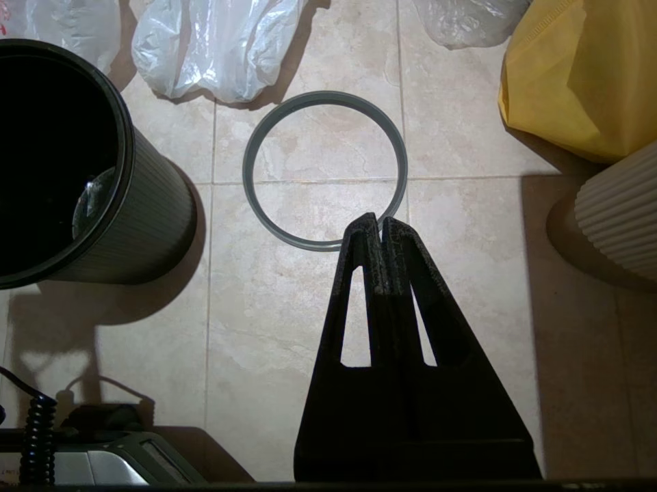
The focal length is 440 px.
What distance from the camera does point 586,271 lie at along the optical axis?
62.4 centimetres

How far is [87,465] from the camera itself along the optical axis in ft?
1.31

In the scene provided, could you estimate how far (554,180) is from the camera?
664 millimetres

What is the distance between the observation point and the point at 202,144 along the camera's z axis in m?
0.72

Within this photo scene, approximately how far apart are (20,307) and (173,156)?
0.33m

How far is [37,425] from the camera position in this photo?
40.0cm

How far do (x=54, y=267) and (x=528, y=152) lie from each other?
25.71 inches

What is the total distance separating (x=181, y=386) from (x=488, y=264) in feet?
1.62

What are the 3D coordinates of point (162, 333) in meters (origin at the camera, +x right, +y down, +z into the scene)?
(-0.249, 0.132, 0.672)

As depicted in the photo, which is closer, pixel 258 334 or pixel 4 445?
pixel 4 445

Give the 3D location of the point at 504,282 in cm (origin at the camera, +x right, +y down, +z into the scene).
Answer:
(26.4, 5.5, 65.0)

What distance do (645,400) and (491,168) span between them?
15.90 inches

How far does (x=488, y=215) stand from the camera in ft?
2.19

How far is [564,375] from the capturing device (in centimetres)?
62.3

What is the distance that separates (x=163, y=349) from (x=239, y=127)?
0.36 metres

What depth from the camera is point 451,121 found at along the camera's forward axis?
0.69 m

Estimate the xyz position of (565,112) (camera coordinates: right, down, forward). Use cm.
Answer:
(31.1, -17.6, 56.3)

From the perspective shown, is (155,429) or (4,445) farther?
(155,429)

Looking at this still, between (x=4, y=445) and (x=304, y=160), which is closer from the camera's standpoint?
(x=4, y=445)

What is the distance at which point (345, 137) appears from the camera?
2.298 ft

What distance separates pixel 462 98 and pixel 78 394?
2.438ft
